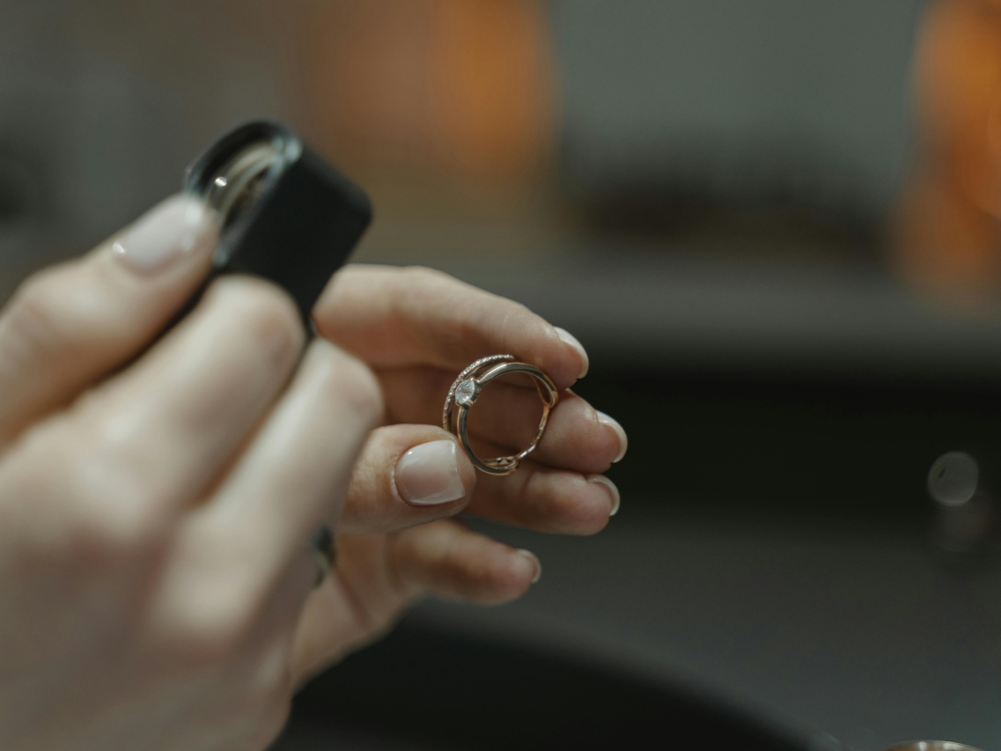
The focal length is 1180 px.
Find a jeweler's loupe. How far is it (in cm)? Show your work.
Position in the image: (279, 209)
Edge pixels: (217, 141), (335, 269)
Apparent size = sqrt((335 - 217)^2 + (269 - 141)^2) = 174 px
Physical size: about 2.7 cm
Depth = focal length * physical size / apparent size = 1180 * 2.7 / 174 = 18.3 cm
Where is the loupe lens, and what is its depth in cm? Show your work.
Position in the image: (241, 171)
Edge pixels: (202, 199), (295, 139)
Apparent size = sqrt((295 - 202)^2 + (199 - 139)^2) = 111 px
Physical size: about 1.7 cm
Depth = focal length * physical size / apparent size = 1180 * 1.7 / 111 = 18.1 cm
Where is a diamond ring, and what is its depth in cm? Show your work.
Position in the image: (471, 393)
Edge pixels: (474, 464), (511, 356)
Apparent size = sqrt((511 - 474)^2 + (464 - 356)^2) = 114 px
Physical size: about 2.3 cm
Depth = focal length * physical size / apparent size = 1180 * 2.3 / 114 = 23.8 cm
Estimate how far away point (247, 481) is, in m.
0.164
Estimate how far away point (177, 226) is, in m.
0.168
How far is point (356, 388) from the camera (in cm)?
17.5
